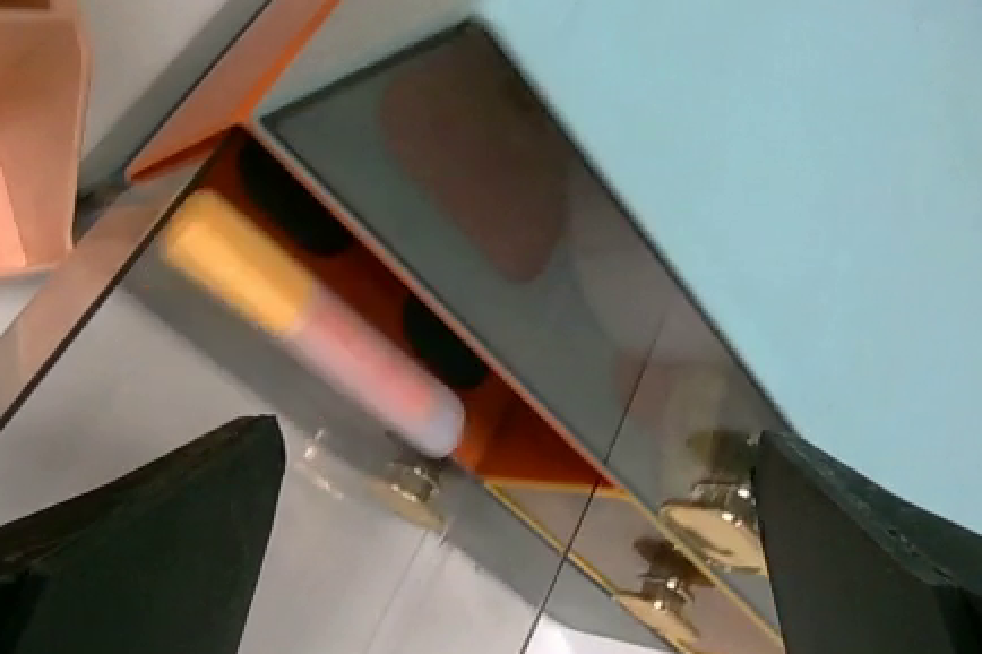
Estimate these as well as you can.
Prompt: How far does the arm still need to advance before the fingertips are even with the orange-capped highlighter near (218, 247) in cm? Use a full sentence.
Response: Counting only the direction the gripper points, the orange-capped highlighter near (218, 247) is ahead of the jaw tips by 9.5 centimetres.

Prompt: How much do the fingers need to go left or right to get in line with the orange-capped highlighter near (218, 247) in cm? Use a full sentence.
Response: For the fingers to line up with the orange-capped highlighter near (218, 247), the hand should shift 8.6 centimetres to the left.

